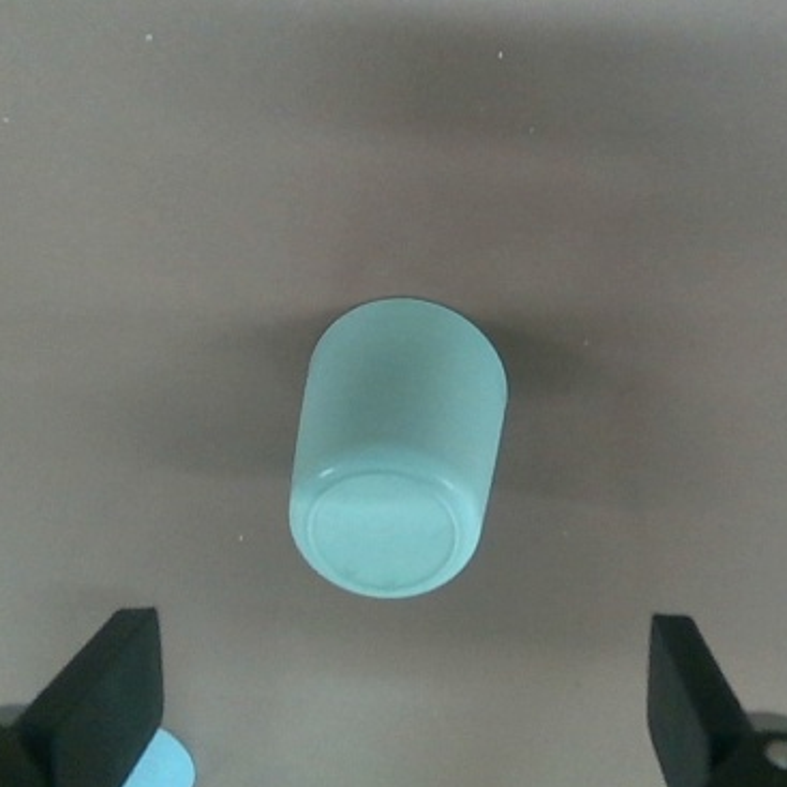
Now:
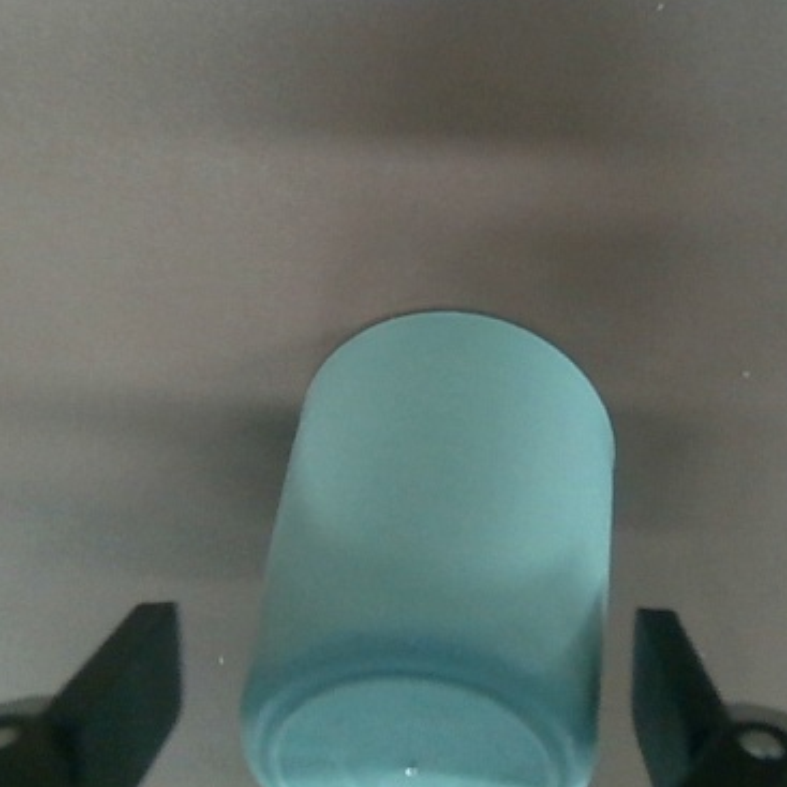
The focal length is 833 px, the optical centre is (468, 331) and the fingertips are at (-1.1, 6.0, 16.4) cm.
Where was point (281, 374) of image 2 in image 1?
[298, 323]
